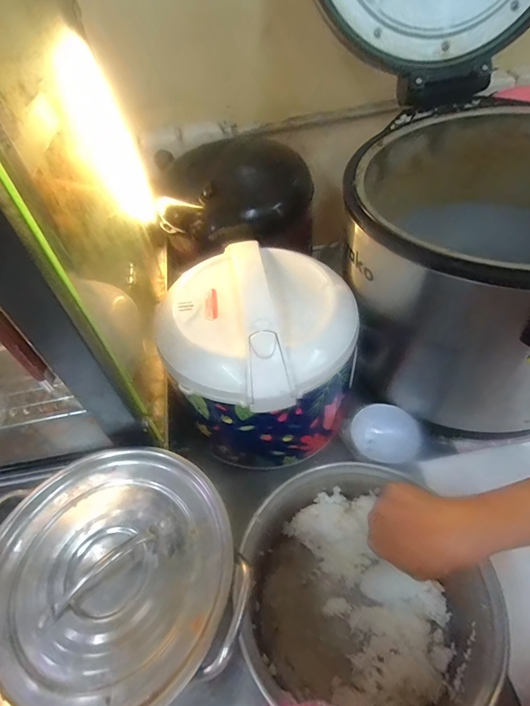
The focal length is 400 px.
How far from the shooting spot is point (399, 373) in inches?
21.57

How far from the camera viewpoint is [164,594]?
33.9cm

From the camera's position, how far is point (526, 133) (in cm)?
54.6

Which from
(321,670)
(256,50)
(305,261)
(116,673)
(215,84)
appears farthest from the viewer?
(215,84)

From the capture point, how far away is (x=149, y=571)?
0.35 m

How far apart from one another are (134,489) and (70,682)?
0.491 feet

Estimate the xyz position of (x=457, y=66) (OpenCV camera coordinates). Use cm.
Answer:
(26.6, -39.7, 54.7)

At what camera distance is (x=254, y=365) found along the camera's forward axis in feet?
1.34

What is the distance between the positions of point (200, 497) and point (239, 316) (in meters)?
0.20

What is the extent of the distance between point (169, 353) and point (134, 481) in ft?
0.47

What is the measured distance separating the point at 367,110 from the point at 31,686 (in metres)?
0.98

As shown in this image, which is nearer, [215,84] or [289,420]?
[289,420]

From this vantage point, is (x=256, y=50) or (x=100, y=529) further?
(x=256, y=50)

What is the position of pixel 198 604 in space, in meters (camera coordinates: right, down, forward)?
(-0.055, 0.209, 0.328)

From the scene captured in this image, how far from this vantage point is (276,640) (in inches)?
17.34

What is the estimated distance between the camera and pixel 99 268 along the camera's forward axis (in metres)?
0.55

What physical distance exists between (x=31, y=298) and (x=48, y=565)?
250mm

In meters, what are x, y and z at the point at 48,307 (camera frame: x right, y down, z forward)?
(-0.151, -0.032, 0.277)

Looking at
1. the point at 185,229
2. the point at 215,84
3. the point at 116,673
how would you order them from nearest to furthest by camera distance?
the point at 116,673 < the point at 185,229 < the point at 215,84

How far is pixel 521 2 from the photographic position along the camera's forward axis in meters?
0.52

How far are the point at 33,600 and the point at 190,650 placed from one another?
0.481ft

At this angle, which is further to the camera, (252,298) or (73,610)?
(252,298)

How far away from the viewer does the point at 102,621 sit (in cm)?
33.0
